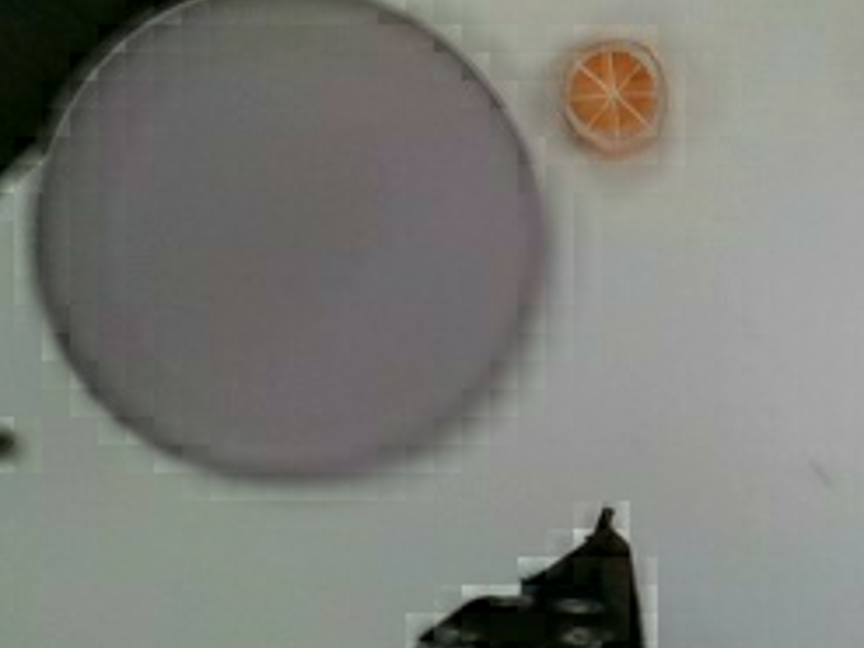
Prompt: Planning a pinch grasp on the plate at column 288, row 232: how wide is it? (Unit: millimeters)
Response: Around 243 mm.

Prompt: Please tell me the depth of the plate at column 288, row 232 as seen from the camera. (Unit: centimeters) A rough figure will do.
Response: Around 52 cm.

